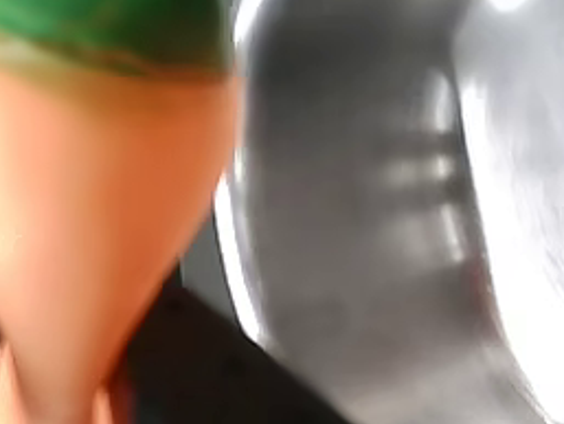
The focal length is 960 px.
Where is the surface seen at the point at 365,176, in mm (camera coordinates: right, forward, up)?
(29, 327, 12)

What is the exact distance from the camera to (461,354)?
0.335 meters

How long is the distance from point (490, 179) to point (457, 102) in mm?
29

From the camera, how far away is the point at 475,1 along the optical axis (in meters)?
0.307

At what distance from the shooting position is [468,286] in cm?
33.9

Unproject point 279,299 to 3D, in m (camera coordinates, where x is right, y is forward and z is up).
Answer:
(-0.001, 0.315, -0.029)

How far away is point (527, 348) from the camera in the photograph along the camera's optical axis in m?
0.329

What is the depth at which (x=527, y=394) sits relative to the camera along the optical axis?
330 mm

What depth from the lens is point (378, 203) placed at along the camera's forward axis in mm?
330

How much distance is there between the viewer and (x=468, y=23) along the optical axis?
0.313m

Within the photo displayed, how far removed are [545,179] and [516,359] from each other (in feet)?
0.217

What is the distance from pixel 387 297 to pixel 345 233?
0.089 feet

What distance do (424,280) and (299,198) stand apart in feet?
0.184

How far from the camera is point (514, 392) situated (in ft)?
1.089

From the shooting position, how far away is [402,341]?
1.077 feet

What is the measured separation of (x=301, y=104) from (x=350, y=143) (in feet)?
0.082

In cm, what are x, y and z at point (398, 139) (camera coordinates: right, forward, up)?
(4.1, 32.9, 2.6)
